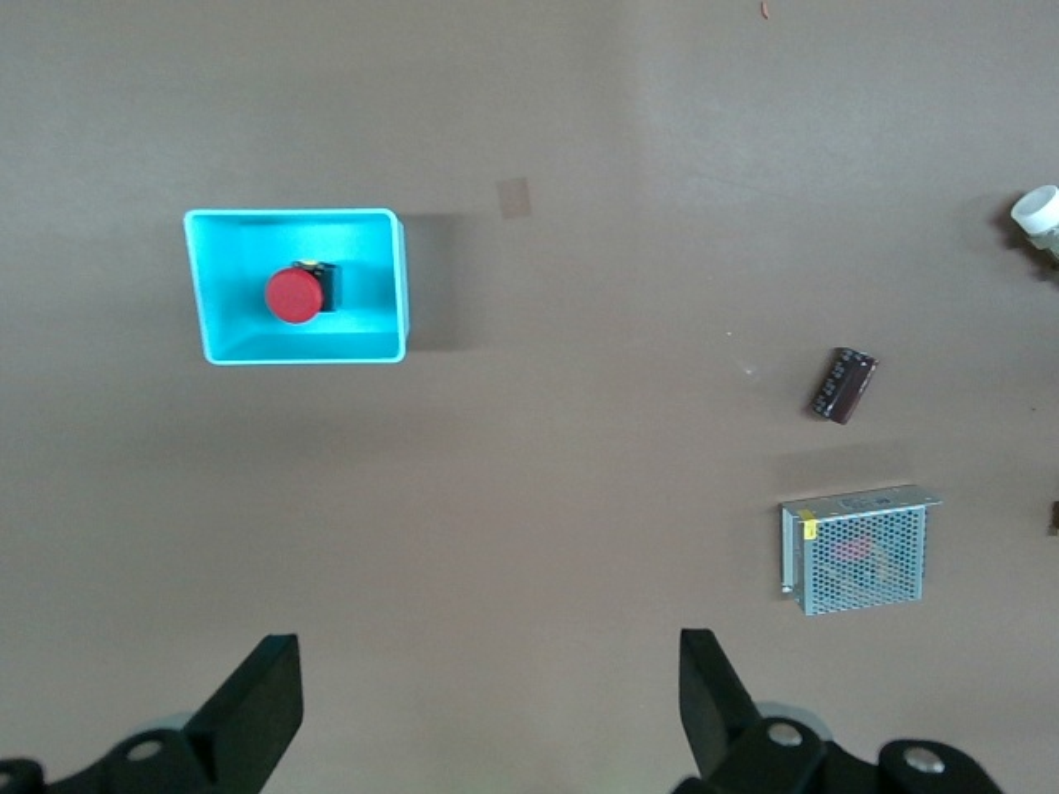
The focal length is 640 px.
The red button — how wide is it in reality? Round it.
4 cm.
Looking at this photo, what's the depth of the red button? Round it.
44 cm.
